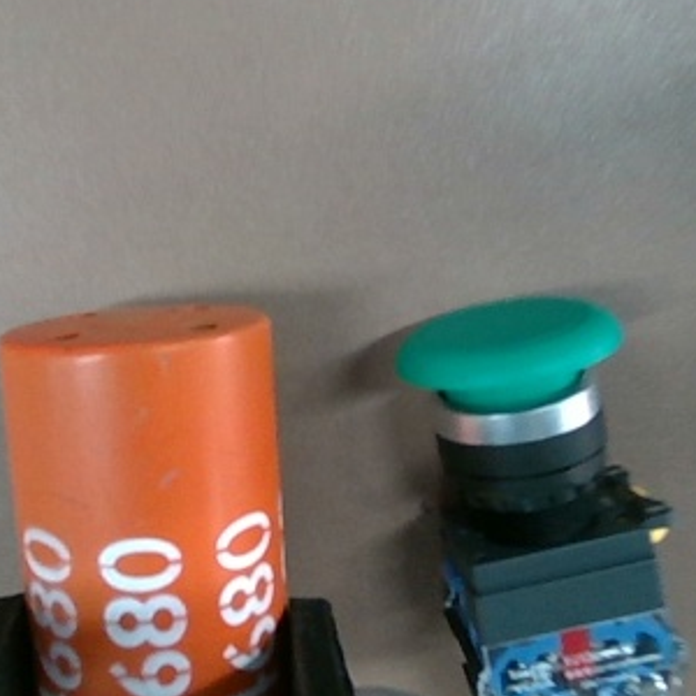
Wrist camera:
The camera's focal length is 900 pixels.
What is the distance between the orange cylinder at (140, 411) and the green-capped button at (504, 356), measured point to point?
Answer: About 0.063 m.
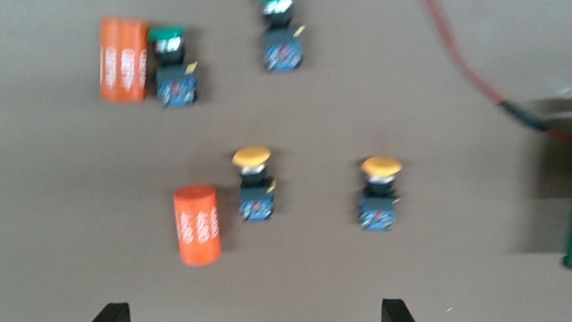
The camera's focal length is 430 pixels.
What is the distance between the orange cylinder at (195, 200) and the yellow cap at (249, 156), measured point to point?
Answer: About 0.074 m.
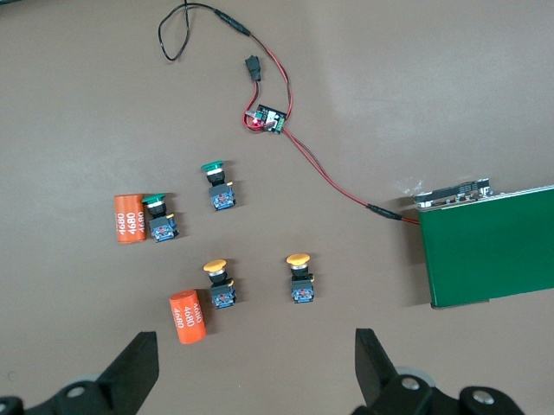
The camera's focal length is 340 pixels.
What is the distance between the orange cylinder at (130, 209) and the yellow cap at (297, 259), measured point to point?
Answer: About 0.287 m.
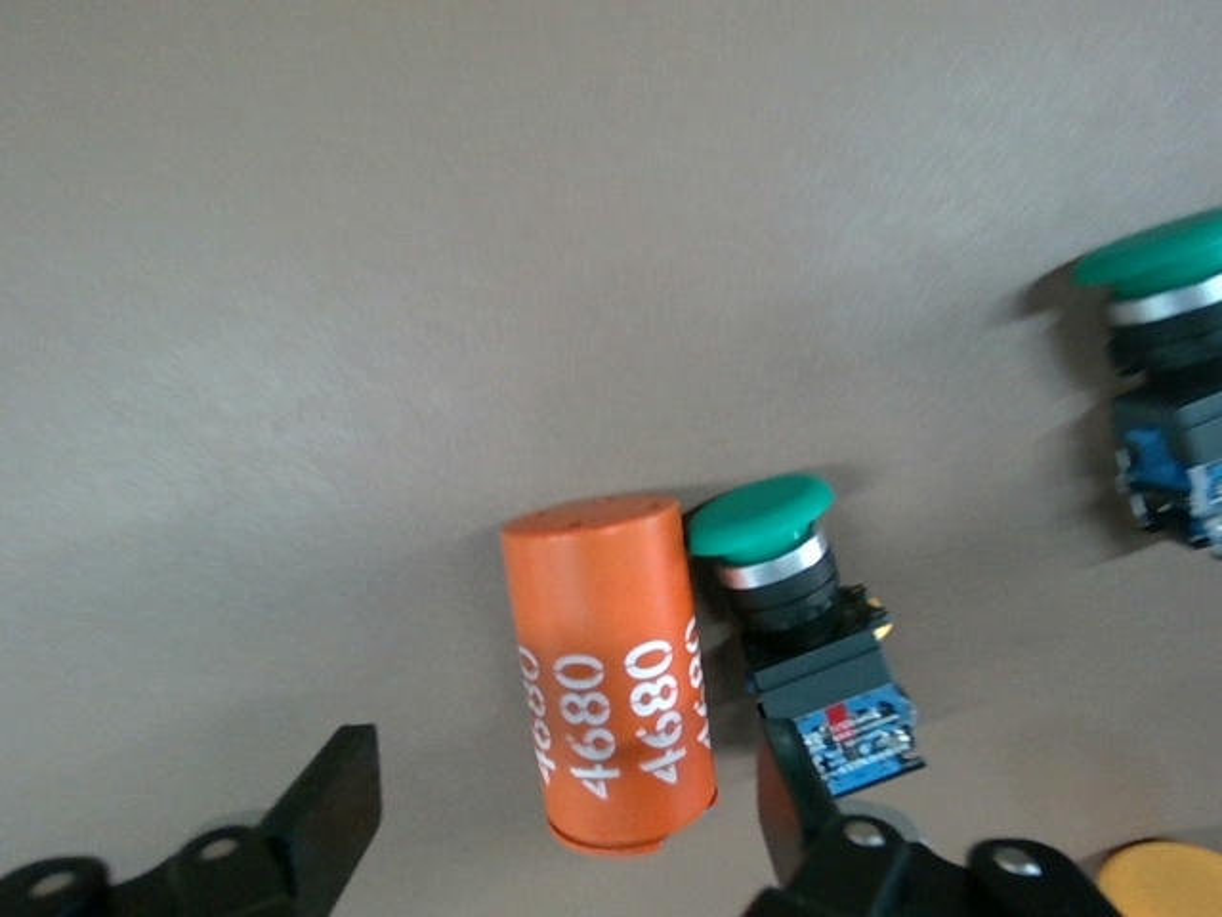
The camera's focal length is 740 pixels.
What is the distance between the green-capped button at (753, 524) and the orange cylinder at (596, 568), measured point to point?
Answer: About 0.040 m.
